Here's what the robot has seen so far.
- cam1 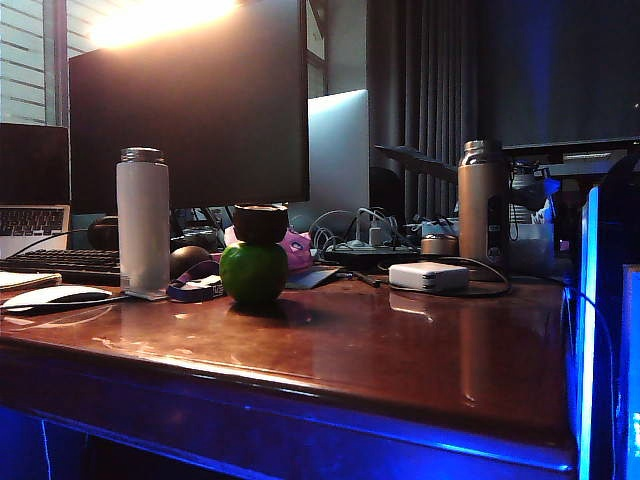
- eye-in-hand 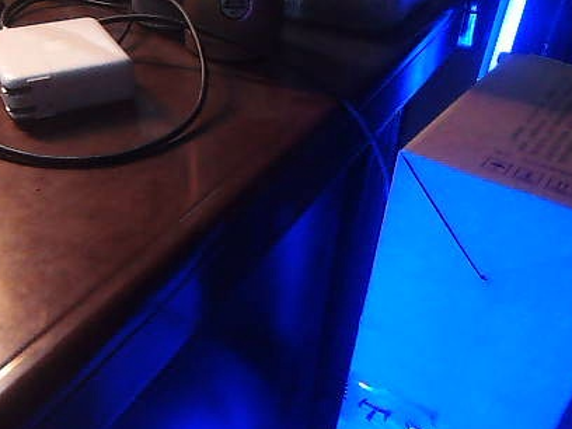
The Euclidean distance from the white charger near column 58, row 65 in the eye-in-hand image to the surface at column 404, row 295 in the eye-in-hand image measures 9.7 inches.
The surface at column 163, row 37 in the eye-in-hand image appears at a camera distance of 19.8 inches.
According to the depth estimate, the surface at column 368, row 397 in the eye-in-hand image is 16.4 inches from the camera.
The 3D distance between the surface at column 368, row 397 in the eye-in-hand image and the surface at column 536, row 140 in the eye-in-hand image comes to 7.4 inches.
